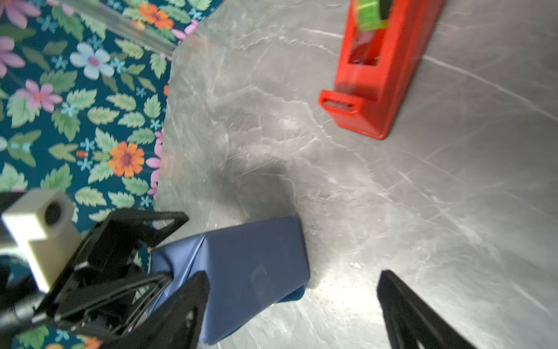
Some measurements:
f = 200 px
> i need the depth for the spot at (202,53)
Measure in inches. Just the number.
20.3
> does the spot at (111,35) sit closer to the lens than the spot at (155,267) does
no
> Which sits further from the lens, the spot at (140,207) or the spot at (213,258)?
spot at (140,207)
